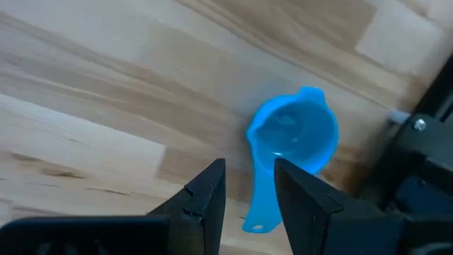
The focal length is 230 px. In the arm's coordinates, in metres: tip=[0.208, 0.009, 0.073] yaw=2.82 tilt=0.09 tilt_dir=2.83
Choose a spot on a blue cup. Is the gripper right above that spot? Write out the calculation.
Blue cup: at (291, 134)
Spot straight below the gripper: (234, 114)
Error right in the image ≈ 0.048 m
Error up in the image ≈ -0.017 m
Image right, in the arm's axes = (cos(yaw), sin(yaw)) = (cos(2.82), sin(2.82)) = (-0.949, 0.316)
Image up, in the arm's axes = (-sin(yaw), cos(yaw)) = (-0.316, -0.949)
Move = error right × image right + error up × image up = 0.048 × (-0.949, 0.316) + (-0.017) × (-0.316, -0.949) = (-0.040, 0.031) m
Target = tip + move = (0.208, 0.009) + (-0.040, 0.031) = (0.168, 0.040) m
Length of the move = √((-0.040)² + 0.031²) = 0.051 m
Lined up (within 0.02 m)? 0.051 ≥ 0.02, so no
